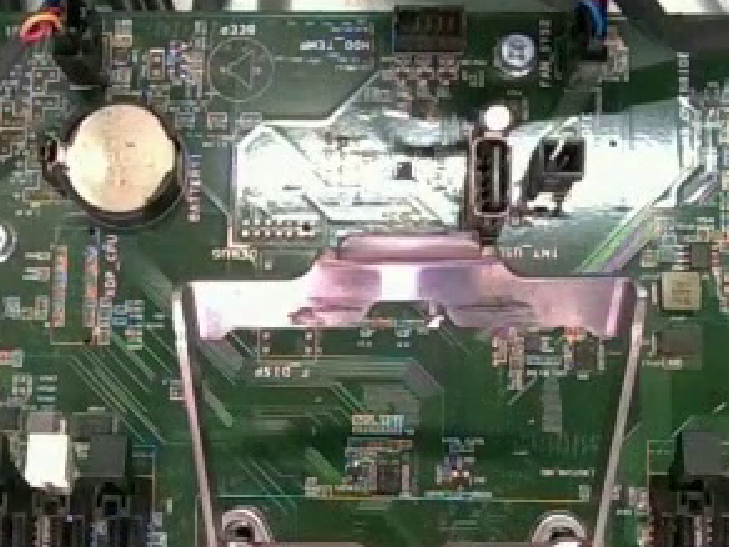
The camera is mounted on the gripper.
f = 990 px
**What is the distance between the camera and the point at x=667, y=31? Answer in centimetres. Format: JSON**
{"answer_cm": 17.1}

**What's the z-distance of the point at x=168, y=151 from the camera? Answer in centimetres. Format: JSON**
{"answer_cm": 17.9}

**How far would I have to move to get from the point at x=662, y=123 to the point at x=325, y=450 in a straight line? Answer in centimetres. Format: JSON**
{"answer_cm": 8.6}

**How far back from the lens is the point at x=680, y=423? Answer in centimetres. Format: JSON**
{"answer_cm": 17.5}

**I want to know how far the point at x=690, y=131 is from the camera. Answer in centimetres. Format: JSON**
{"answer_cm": 18.6}

